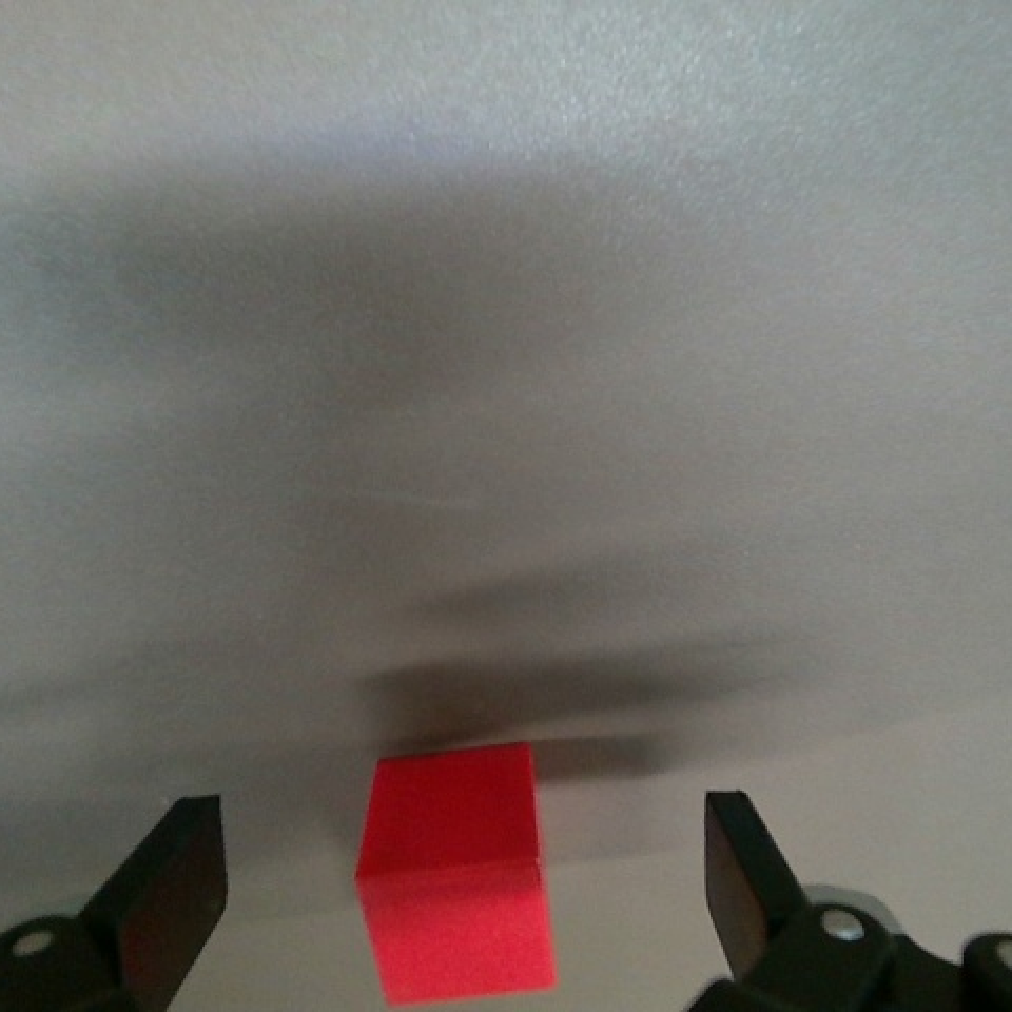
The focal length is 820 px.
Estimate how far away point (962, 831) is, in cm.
19.6
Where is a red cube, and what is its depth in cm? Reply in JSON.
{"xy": [454, 897], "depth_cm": 15.5}
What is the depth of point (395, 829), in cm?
16.4
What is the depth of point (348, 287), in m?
0.144
